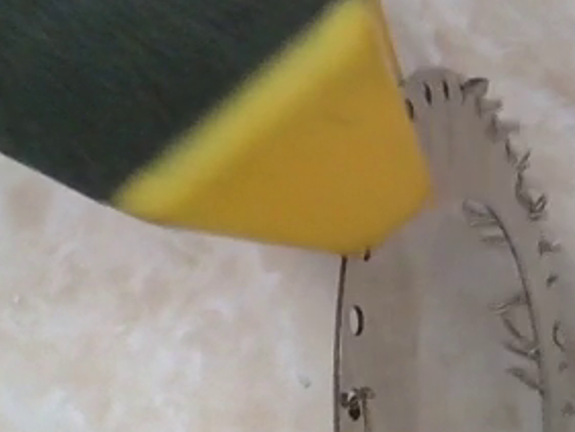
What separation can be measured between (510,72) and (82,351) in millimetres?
238

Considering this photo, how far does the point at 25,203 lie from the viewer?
32.5cm

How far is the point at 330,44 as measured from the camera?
78 millimetres

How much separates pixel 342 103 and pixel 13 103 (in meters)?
0.033

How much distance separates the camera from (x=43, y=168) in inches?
3.34

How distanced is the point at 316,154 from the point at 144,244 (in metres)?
0.237

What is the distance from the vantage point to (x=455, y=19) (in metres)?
0.412

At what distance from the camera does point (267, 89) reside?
8.0cm

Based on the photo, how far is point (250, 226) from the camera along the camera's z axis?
0.300 feet

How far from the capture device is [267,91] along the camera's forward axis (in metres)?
0.080

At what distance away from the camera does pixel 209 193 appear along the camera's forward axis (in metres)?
0.085

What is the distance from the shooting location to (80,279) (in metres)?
0.305

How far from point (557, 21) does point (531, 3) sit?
0.019 meters

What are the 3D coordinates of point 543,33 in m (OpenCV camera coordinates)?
(0.135, -0.096, 0.409)

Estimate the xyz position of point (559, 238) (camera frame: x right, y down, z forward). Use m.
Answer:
(0.114, 0.009, 0.327)

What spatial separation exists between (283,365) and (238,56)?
21.9 cm

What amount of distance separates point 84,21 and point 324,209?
1.33 inches

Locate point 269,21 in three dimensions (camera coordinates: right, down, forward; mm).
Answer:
(-2, -19, 77)
